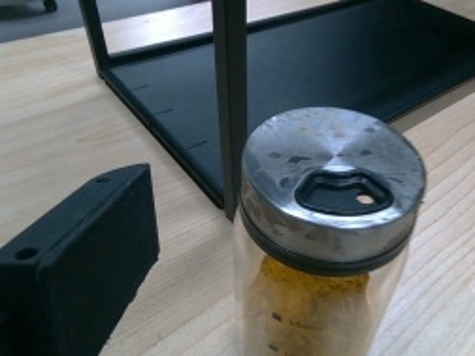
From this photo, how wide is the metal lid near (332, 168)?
My estimate is 4.9 centimetres.
